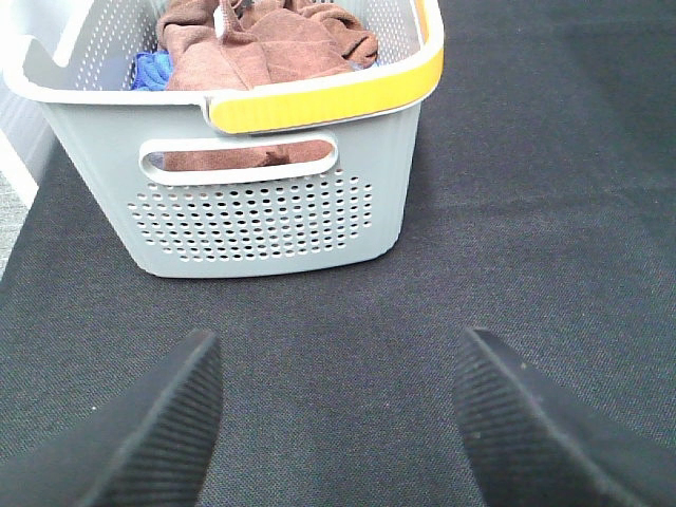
Question: Let me know the depth of the grey perforated basket located at x=265, y=211. Answer in cm. Roughly is fine. Answer in a sentence.
Answer: It's roughly 37 centimeters from the lens.

Question: Let me know the depth of the towel located at x=265, y=48. Answer in cm. Roughly is fine. Answer in a sentence.
Answer: It's roughly 52 centimeters from the lens.

Question: Let me know the depth of the surface at x=130, y=439. Answer in cm. Roughly is fine. Answer in a sentence.
Answer: It's roughly 7 centimeters from the lens.

Question: Let me know the depth of the surface at x=292, y=395. Answer in cm. Roughly is fine. Answer in a sentence.
Answer: It's roughly 37 centimeters from the lens.

